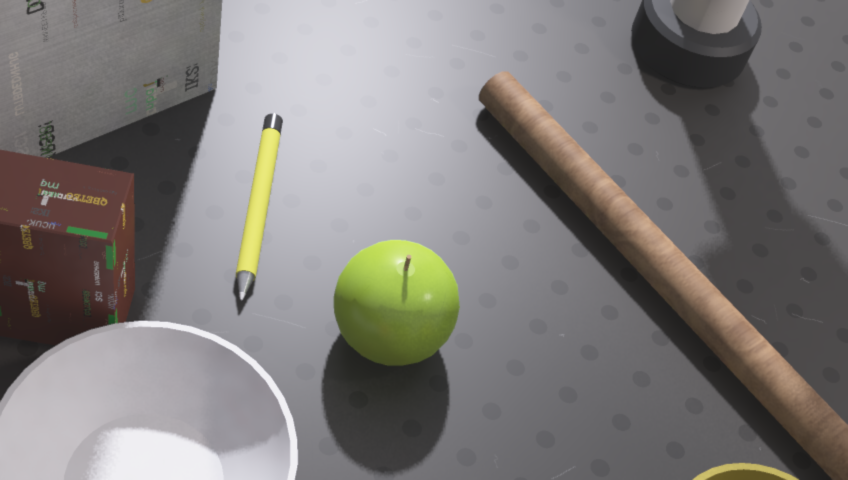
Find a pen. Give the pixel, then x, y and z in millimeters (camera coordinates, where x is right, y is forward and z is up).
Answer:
(258, 203), at (-89, 698, 20)

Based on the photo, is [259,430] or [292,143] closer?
[259,430]

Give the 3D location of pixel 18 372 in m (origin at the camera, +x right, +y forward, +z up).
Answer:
(-0.194, 0.626, -0.064)

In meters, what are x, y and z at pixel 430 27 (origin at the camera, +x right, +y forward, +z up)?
(0.004, 0.819, 0.133)

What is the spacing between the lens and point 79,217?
571 mm

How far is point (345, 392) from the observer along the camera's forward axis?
0.650m

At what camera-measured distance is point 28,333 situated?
2.069ft

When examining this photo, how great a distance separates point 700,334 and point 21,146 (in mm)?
373

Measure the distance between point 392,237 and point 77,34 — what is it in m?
0.196

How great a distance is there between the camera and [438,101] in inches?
30.76

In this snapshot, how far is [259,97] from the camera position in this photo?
75.9 centimetres

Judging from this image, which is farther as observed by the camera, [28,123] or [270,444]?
[28,123]

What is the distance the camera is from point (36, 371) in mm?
588

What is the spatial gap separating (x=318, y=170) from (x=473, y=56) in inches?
5.51

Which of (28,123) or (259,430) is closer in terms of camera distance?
(259,430)

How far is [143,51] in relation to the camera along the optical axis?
692 millimetres

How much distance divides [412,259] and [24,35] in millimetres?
216

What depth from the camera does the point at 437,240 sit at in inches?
28.24
